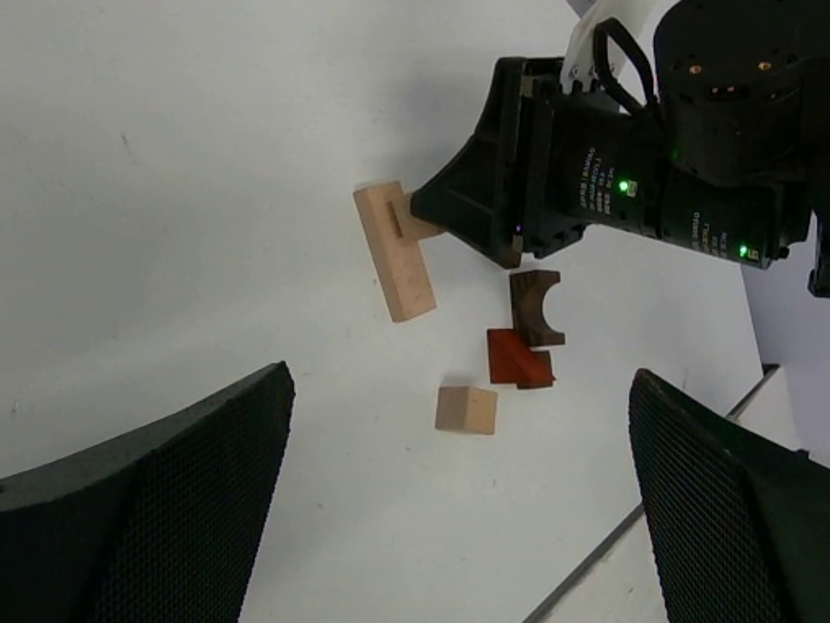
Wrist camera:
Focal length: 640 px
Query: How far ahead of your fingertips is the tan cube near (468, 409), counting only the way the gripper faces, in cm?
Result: The axial distance from the jaws to the tan cube near (468, 409) is 13 cm.
